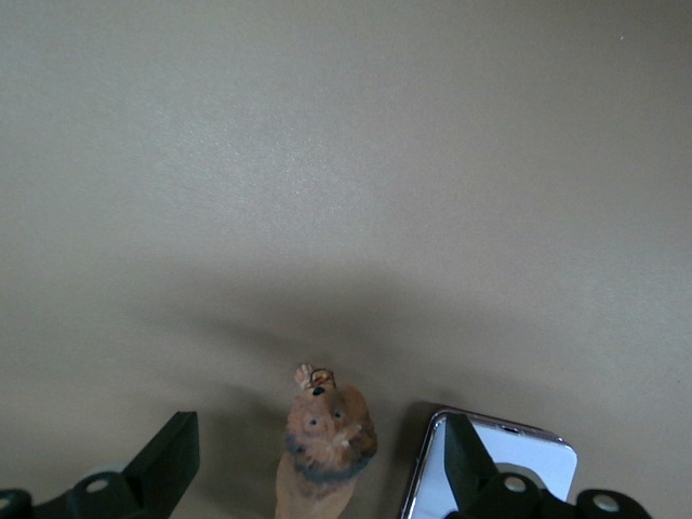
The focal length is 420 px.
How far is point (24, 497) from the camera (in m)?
0.10
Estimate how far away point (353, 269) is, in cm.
20.4
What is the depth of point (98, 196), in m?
0.19
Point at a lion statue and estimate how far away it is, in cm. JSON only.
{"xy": [324, 447], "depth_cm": 13.2}
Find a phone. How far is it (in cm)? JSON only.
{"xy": [519, 460], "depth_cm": 20.6}
